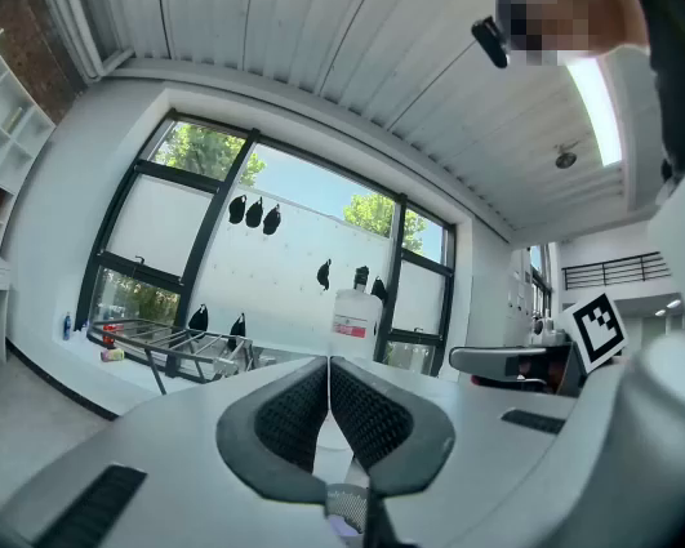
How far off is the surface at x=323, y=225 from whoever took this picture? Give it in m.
~1.674 m.
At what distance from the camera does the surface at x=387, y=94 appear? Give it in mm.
~1189 mm.
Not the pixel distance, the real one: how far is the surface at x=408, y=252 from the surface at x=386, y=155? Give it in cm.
~96.9 cm.
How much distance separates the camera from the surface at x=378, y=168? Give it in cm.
~167.6 cm.
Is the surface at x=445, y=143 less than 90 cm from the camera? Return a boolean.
False
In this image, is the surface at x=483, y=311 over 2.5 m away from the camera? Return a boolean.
False
